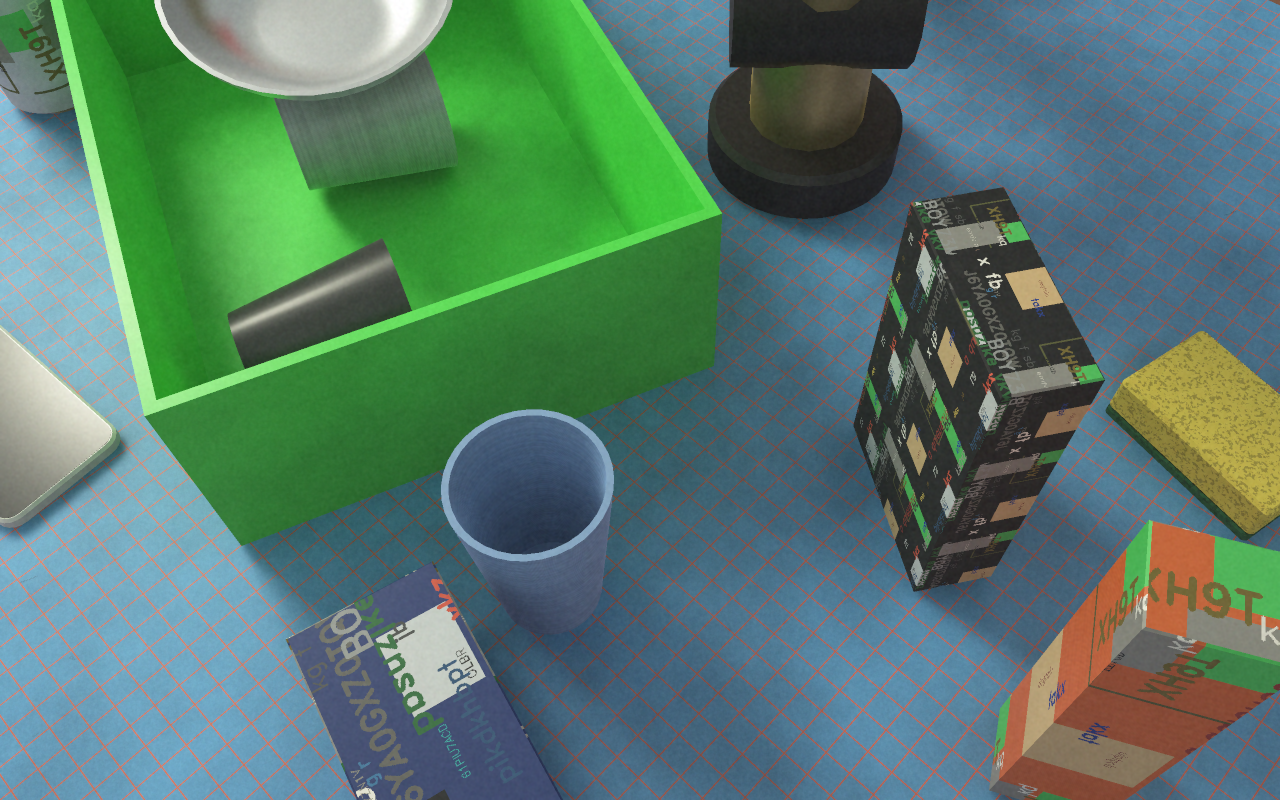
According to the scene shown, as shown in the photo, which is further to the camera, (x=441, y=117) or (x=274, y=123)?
(x=274, y=123)

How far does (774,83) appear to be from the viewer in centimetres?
60.8

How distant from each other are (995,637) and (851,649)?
0.067m

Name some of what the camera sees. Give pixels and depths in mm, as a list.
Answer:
- sponge (1208, 429): 535 mm

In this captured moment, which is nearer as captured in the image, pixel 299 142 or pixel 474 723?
pixel 474 723

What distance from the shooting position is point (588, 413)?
58.3 cm

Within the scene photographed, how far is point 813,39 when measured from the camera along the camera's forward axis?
22.04 inches

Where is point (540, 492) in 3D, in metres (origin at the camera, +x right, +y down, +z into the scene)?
(-0.046, 0.042, 0.505)

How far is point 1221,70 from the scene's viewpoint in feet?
2.352

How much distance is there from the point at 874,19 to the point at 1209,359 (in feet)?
0.791

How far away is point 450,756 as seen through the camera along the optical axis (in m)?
0.411

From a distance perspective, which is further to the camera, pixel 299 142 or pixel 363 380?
pixel 299 142

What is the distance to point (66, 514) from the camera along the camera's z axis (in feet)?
1.831

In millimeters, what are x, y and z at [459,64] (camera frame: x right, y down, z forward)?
(-120, -224, 734)

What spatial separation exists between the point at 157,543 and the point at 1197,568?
462mm

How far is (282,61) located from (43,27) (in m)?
0.179

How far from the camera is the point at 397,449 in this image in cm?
53.7

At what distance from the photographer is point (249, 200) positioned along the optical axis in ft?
2.201
